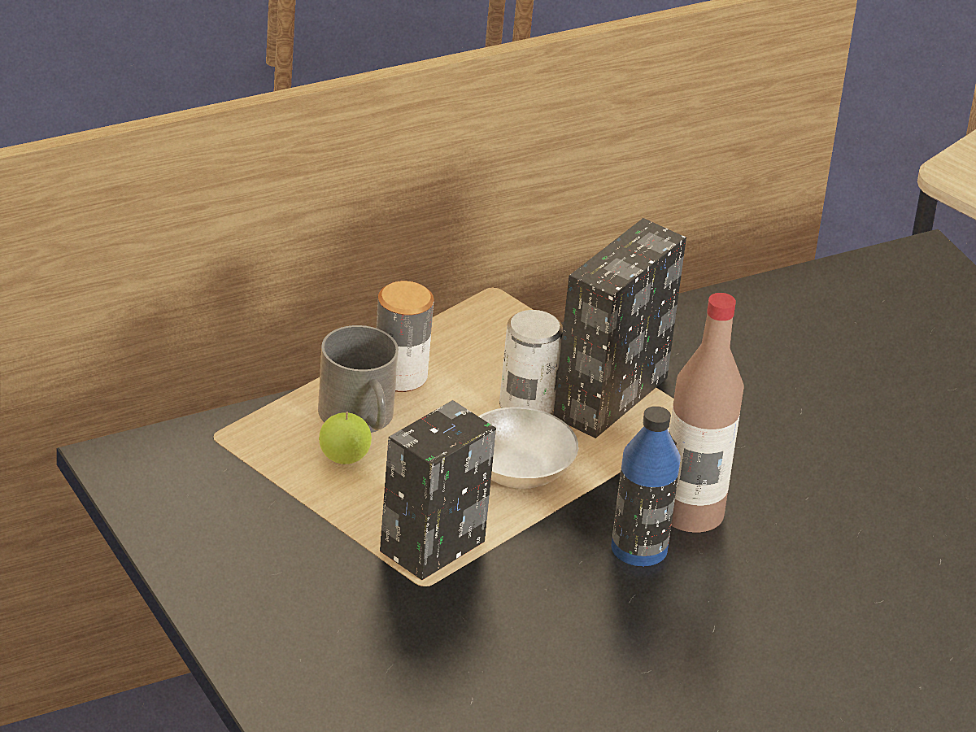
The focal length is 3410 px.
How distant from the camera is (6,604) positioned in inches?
174.33

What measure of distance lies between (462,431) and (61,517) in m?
0.822

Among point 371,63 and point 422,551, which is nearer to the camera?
point 422,551

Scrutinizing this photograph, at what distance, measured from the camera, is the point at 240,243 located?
13.988 feet

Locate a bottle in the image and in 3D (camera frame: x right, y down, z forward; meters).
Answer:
(707,422), at (0.246, 0.063, 3.821)

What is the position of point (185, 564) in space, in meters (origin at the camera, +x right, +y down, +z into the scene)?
(-0.337, 0.222, 3.801)

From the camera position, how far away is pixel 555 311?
4597 mm

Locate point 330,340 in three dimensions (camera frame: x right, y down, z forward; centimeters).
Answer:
(-18.5, -3.0, 401.4)

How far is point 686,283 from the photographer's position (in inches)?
184.53

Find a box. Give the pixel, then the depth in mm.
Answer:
[437, 489], 3741 mm

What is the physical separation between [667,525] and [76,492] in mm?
680

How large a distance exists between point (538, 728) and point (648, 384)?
61.4 centimetres

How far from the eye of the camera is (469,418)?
3781mm

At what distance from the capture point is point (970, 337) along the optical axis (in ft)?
14.002

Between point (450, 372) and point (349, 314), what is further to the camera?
point (349, 314)

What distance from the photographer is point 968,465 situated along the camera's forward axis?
13.309 ft

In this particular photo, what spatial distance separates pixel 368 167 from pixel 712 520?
2.301 ft

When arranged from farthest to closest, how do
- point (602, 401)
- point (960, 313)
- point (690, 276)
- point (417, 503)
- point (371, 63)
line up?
point (371, 63)
point (690, 276)
point (960, 313)
point (602, 401)
point (417, 503)

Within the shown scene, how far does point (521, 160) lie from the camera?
4.409 m
